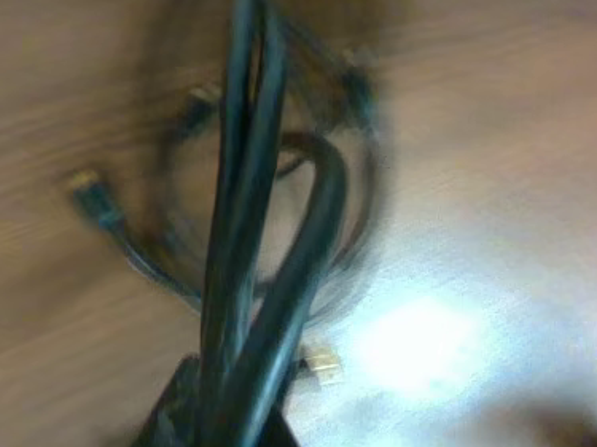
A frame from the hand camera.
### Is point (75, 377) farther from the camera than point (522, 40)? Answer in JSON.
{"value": false}

